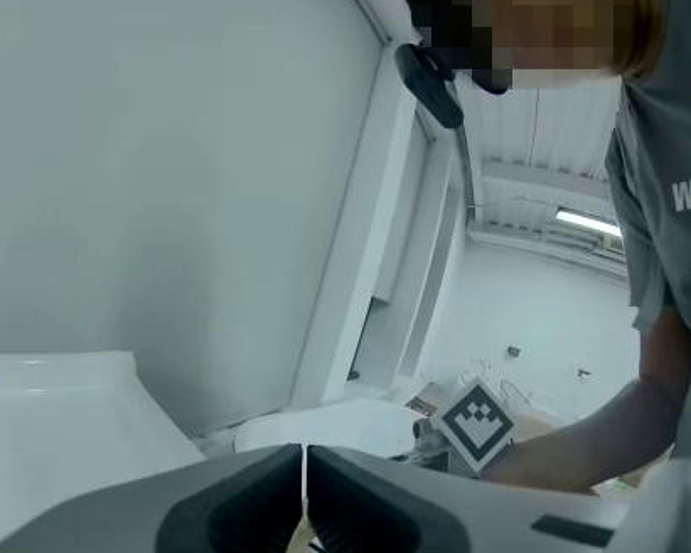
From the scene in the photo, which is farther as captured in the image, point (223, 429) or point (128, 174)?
point (223, 429)

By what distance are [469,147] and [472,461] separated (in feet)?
8.619

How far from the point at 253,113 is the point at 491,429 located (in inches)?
35.34

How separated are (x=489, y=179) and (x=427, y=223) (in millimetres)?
1230

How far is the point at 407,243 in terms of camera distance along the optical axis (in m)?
2.054

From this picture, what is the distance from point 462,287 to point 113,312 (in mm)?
4048

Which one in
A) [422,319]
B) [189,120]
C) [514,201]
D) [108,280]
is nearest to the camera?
[108,280]

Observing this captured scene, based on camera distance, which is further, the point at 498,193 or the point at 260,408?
the point at 498,193

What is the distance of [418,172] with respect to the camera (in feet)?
6.622

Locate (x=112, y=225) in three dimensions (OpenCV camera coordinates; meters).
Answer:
(-0.484, -0.135, 0.414)

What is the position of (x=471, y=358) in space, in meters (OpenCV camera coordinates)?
(1.887, 1.137, 3.524)

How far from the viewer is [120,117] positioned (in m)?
0.388

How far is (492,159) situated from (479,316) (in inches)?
83.91

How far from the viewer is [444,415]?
21.8 cm

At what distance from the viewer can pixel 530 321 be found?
10.957 ft

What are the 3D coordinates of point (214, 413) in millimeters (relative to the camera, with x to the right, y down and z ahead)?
(-444, 465, 714)

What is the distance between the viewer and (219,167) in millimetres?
635

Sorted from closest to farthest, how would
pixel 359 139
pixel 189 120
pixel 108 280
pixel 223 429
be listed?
1. pixel 108 280
2. pixel 189 120
3. pixel 223 429
4. pixel 359 139

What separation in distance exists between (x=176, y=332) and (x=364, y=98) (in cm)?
134.2

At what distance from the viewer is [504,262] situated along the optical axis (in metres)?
3.628

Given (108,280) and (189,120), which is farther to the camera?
(189,120)

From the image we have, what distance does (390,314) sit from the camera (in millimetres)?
2008

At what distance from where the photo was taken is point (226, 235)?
2.263 feet
